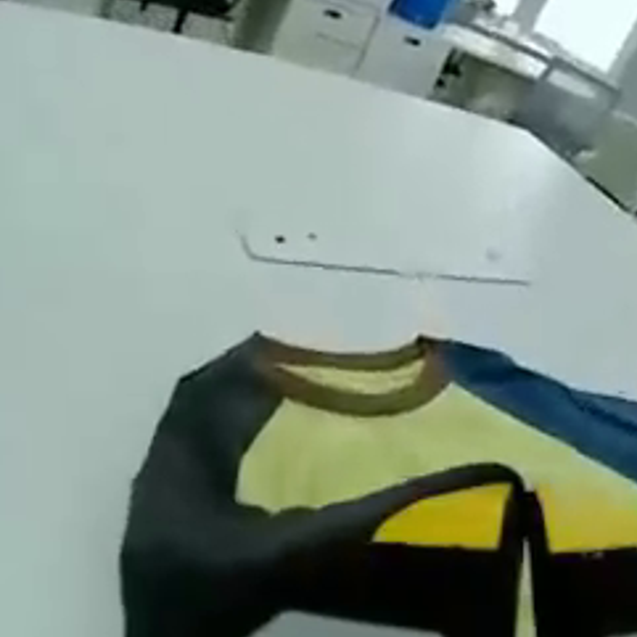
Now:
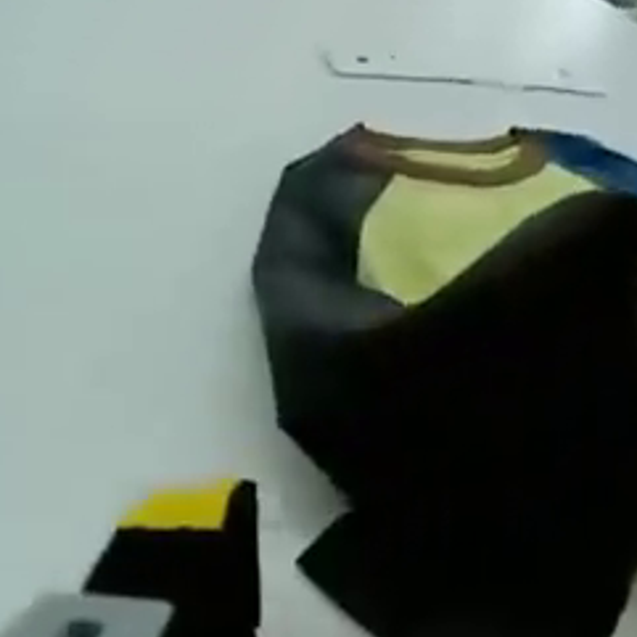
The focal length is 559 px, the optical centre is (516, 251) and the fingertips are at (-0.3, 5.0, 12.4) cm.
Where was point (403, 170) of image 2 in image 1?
[294, 394]
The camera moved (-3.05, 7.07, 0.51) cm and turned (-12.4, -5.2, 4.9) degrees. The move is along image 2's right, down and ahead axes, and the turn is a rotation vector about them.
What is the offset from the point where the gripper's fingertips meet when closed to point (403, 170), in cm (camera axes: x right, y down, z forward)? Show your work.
Same point in image 1: (294, 394)
Lens distortion: too large to triangulate
Estimated depth: about 31.5 cm
Right of the camera: about -6.5 cm
Down from the camera: about -4.7 cm
Offset = (right, down, depth) - fingertips = (-6.5, -4.7, 31.5) - (-0.3, 5.0, 12.4) = (-6.2, -9.7, 19.1) cm
Between the fingers? no
